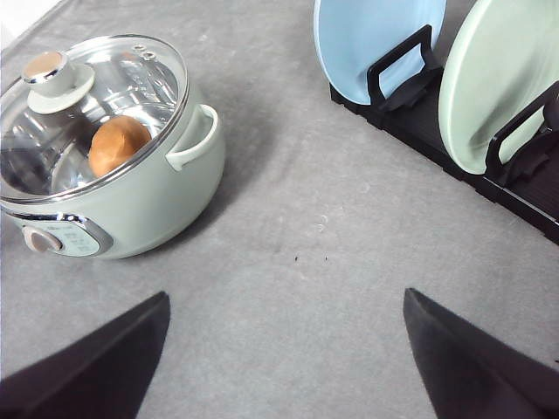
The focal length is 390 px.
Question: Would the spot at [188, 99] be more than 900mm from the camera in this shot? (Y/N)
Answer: N

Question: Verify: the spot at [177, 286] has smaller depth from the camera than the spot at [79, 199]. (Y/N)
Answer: N

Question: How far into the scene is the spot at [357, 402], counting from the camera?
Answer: 344mm

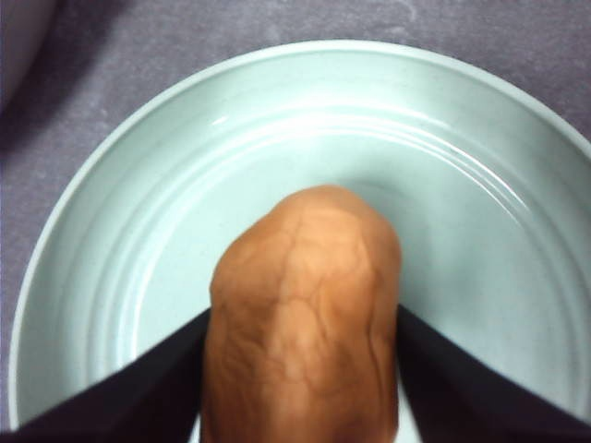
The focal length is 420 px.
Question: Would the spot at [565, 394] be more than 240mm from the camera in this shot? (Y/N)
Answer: N

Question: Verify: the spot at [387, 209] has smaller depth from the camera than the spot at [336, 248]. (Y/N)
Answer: N

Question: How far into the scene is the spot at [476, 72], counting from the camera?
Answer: 125mm

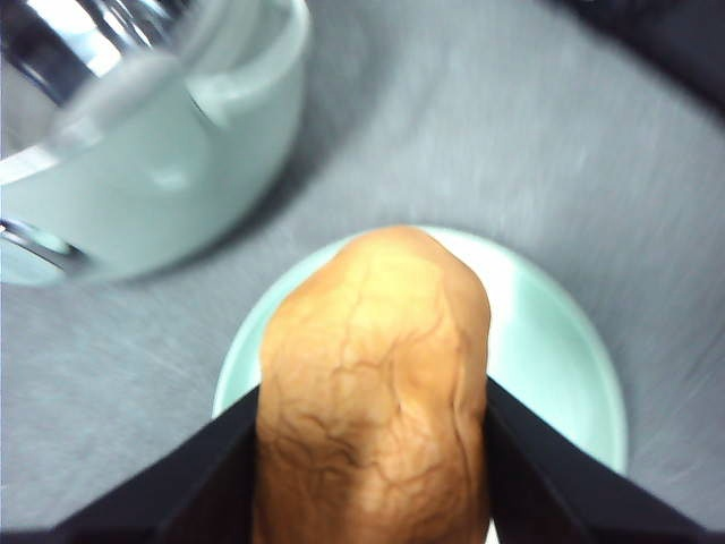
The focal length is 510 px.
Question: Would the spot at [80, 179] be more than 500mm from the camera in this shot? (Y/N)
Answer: N

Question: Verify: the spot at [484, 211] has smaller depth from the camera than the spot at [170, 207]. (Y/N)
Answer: N

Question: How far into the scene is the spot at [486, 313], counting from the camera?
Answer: 107mm

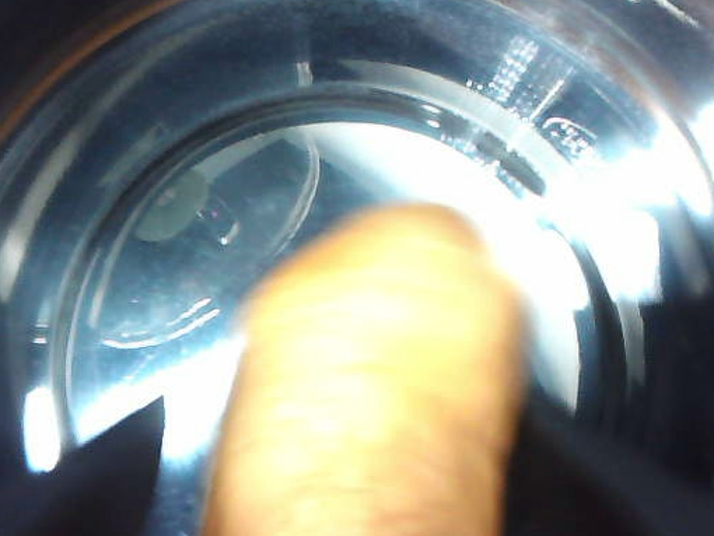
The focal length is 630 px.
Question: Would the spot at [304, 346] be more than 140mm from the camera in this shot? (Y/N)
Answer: N

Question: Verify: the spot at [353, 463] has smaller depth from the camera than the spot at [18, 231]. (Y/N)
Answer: Y

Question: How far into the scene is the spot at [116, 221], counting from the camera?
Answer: 157mm

